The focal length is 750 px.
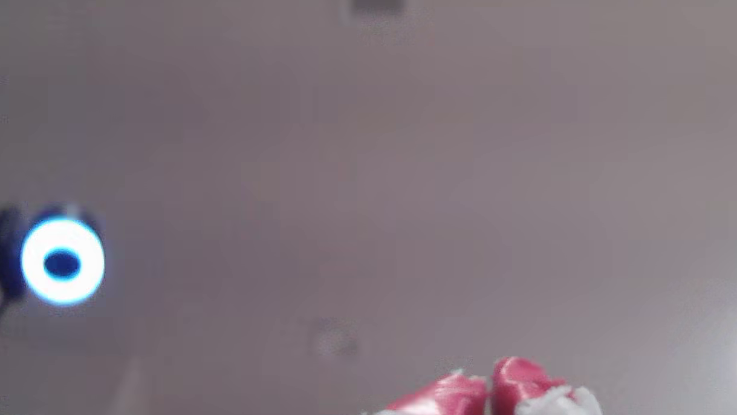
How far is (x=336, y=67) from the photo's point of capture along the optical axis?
1.01 m

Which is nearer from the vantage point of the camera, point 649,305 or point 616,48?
point 616,48

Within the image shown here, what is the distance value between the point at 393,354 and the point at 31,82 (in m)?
0.76

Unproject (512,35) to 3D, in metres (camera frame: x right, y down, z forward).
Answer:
(0.188, -0.229, 0.952)

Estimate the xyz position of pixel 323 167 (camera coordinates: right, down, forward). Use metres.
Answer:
(-0.066, -0.058, 1.082)

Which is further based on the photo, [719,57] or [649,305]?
[649,305]

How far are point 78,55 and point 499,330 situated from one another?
798mm

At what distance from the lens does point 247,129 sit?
106.8 cm

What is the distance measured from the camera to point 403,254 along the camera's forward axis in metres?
1.13

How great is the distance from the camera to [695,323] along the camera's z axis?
1.12 m

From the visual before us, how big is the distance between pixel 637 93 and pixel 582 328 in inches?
15.80

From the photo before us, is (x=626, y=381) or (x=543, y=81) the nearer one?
(x=543, y=81)

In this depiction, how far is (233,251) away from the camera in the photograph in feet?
3.84

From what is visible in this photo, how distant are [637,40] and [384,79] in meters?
0.35

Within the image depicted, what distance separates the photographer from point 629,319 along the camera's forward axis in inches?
44.58

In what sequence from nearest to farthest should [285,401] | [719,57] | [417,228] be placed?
[719,57]
[417,228]
[285,401]

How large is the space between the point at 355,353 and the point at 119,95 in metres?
0.57

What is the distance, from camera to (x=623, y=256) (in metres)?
1.08

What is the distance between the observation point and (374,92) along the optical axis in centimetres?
101.9

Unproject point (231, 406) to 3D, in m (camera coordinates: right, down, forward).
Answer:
(-0.258, 0.367, 1.325)

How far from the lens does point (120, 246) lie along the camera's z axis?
1194mm

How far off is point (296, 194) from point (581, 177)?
0.42 metres

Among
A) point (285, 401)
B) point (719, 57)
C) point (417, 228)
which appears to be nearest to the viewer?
point (719, 57)
